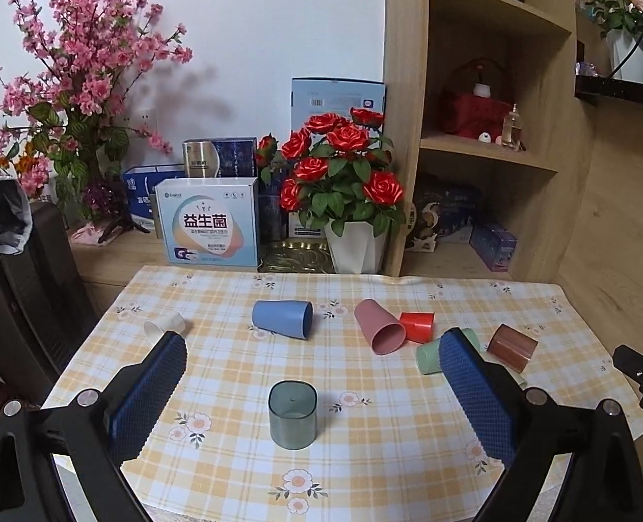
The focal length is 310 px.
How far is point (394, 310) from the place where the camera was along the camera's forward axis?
0.684 meters

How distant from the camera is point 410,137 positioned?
0.608m

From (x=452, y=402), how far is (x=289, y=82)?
0.945 meters

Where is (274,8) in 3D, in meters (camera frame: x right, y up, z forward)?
(-0.139, 0.773, 0.728)

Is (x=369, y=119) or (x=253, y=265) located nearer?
(x=369, y=119)

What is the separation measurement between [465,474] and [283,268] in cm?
67.0

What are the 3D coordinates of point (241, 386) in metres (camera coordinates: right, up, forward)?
(-0.131, -0.212, 0.484)

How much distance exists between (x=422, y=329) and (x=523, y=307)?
14.09 inches

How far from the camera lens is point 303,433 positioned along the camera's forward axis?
0.371 m

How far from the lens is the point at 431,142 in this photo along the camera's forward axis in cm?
59.9

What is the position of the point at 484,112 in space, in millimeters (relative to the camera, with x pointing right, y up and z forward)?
(466, 410, 726)

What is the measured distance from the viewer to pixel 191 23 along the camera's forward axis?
2.426ft

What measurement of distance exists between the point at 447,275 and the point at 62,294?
110.4 centimetres

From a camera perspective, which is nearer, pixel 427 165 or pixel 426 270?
pixel 426 270

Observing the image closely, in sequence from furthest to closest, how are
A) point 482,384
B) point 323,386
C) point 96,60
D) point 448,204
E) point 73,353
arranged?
point 448,204 > point 73,353 > point 96,60 > point 323,386 > point 482,384

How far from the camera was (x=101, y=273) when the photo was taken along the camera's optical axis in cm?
78.2

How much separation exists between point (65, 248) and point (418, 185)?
1049 mm

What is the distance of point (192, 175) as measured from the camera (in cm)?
83.4

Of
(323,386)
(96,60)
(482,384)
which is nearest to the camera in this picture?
(482,384)

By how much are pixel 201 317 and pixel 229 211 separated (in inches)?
11.40

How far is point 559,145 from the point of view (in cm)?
59.6

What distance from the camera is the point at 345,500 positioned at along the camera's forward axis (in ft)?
1.062

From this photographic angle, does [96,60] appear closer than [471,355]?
No
